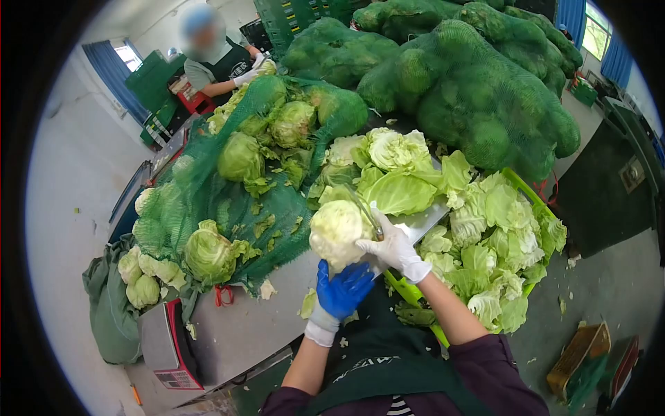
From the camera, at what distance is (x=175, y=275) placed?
57.7 centimetres

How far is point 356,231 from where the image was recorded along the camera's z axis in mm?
406

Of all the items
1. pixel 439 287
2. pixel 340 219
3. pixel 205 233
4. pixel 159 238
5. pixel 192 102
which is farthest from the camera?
pixel 192 102

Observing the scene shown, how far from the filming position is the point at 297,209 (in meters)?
0.595

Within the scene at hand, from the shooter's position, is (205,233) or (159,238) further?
(159,238)

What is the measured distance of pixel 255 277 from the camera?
1.769ft

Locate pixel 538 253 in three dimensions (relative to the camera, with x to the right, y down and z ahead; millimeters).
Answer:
(560, 103, 445)

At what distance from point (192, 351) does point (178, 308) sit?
6.20 inches

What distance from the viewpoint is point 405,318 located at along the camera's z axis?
491 mm

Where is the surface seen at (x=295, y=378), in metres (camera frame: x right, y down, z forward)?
(-0.111, 0.315, 0.322)

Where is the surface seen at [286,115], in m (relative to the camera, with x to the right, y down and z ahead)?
(-0.199, -0.318, 0.580)

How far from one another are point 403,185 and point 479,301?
15.62 inches

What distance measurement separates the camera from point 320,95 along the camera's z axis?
2.121 feet

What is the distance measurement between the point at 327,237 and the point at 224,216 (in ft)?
1.517

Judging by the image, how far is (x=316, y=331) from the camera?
0.370 metres

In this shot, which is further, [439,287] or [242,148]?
[242,148]

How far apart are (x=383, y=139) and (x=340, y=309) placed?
45.2cm

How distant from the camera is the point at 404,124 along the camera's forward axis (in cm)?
69.1

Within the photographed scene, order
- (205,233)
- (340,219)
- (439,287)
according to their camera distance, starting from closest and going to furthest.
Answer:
(439,287), (340,219), (205,233)

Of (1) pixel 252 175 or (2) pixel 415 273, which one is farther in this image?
(1) pixel 252 175

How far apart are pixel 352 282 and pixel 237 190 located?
504 mm

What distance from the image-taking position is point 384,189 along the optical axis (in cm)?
52.5

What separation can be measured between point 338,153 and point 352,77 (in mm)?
444
